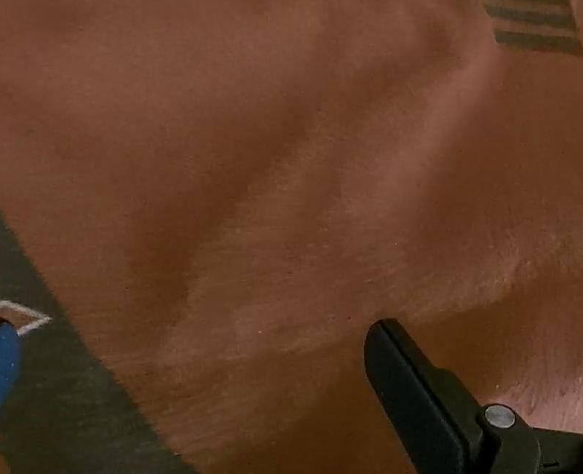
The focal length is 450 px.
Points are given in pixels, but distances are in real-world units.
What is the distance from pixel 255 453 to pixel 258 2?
180 mm

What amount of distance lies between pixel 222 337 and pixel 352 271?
5.3cm

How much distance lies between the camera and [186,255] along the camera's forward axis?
0.511 feet

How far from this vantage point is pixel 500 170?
0.597 feet

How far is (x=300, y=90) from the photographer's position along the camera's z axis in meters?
0.173

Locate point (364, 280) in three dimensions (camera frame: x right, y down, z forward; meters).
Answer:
(0.027, 0.016, 0.165)

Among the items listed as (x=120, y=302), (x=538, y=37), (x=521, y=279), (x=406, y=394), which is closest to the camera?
(x=406, y=394)

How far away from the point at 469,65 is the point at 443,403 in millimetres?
163

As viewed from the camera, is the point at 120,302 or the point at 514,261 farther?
the point at 514,261

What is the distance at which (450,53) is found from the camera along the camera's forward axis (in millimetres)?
188

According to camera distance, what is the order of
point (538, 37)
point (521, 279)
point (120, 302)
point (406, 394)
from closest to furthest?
point (406, 394)
point (120, 302)
point (521, 279)
point (538, 37)

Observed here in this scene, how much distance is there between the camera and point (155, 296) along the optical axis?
0.151m

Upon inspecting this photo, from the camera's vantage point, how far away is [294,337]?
157mm

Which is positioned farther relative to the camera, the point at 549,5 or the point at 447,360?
the point at 549,5

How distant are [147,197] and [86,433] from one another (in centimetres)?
9.0

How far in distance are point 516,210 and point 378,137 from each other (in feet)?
0.233

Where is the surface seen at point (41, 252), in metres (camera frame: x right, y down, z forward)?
(-0.091, 0.007, 0.146)

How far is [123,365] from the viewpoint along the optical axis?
145 millimetres

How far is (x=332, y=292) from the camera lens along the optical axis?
162 millimetres

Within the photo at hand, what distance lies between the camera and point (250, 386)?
0.151m

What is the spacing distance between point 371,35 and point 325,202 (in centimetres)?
8.0

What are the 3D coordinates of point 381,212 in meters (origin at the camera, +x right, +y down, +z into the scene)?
(0.035, -0.009, 0.170)
